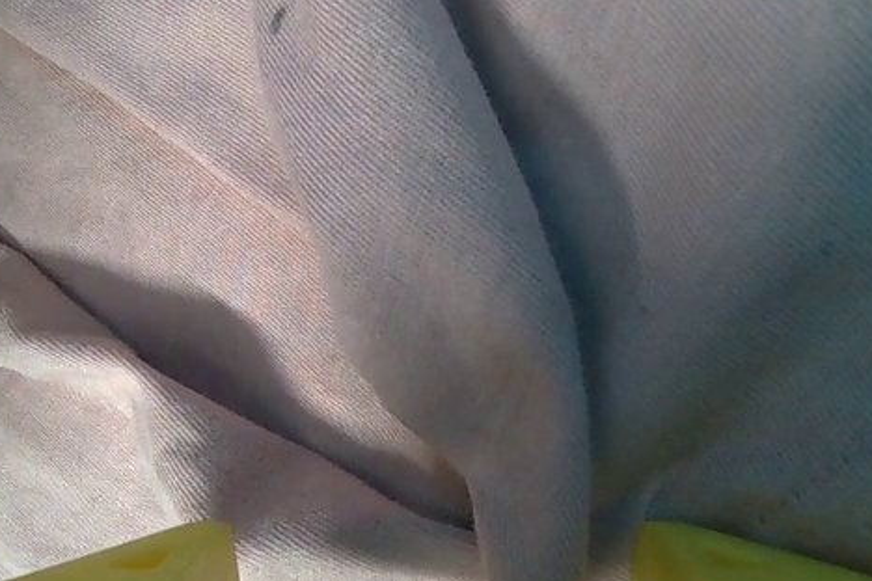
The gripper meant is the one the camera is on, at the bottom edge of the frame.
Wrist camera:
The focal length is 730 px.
<question>Horizontal and vertical move so the jaws point at the shirt at (457,317)?</question>
<answer>Right: 0.3 centimetres, up: 3.1 centimetres.</answer>
<question>How far forward along the gripper's axis does the shirt at (457,317) sit relative to the gripper's fingertips?</question>
<answer>0.8 centimetres.</answer>
